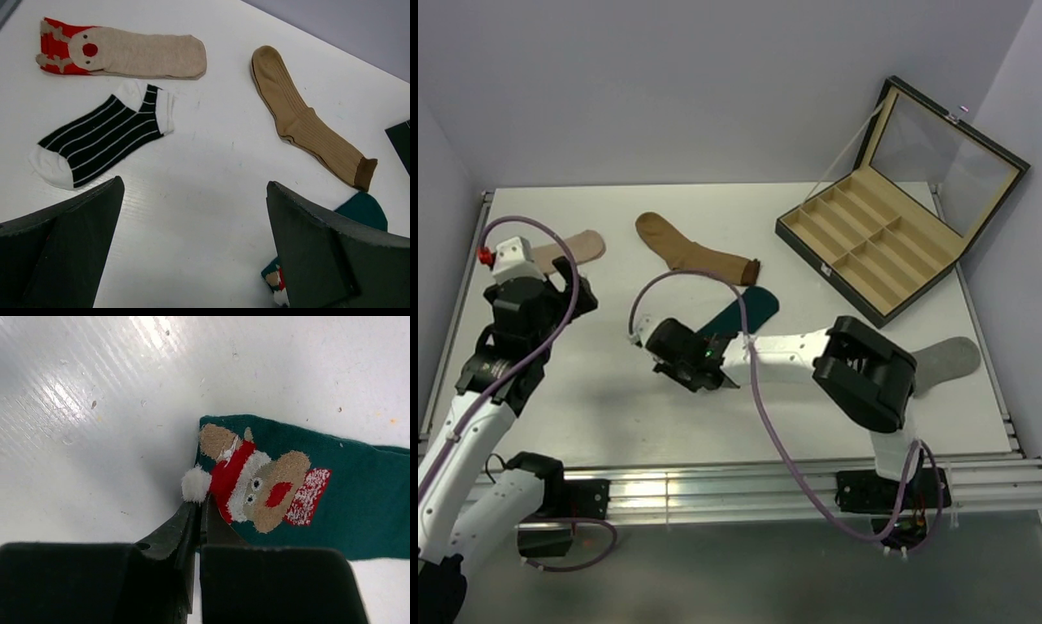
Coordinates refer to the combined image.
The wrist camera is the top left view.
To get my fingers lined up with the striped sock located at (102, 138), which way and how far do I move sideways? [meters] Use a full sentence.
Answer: Centering the tool tip on the striped sock located at (102, 138) calls for a sideways translation of 0.133 m to the left.
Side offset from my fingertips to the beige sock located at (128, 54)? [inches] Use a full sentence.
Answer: The off-center distance of the beige sock located at (128, 54) from the gripper centerline is 4.5 in to the left.
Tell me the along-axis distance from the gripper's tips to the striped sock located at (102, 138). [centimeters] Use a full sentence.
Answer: Only counting the approach direction, the striped sock located at (102, 138) is forward of the fingertip plane by 15.1 cm.
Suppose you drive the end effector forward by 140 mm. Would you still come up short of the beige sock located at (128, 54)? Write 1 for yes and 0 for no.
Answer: 1
